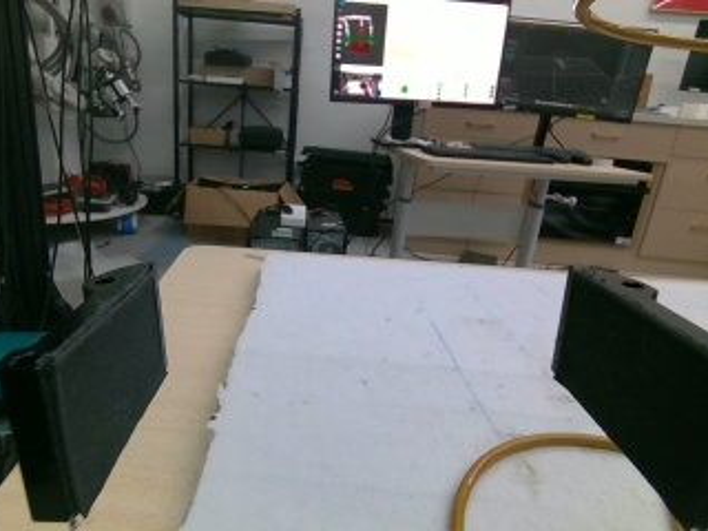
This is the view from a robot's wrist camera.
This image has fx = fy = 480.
the spot at 295,273 z distance from camera (millimeters) = 455
the spot at 512,461 distance from lens (millimeters) = 234
the spot at 273,401 distance from viewpoint (millimeters) = 257
the spot at 698,341 depth (millimeters) = 72
